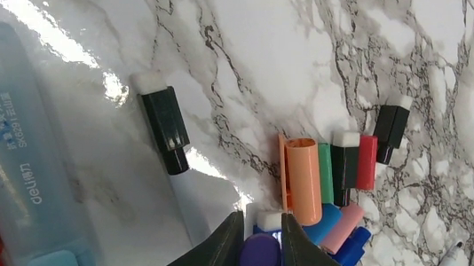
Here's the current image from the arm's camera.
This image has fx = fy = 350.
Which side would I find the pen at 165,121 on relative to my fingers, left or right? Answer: Left
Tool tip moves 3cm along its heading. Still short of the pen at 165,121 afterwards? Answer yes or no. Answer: No
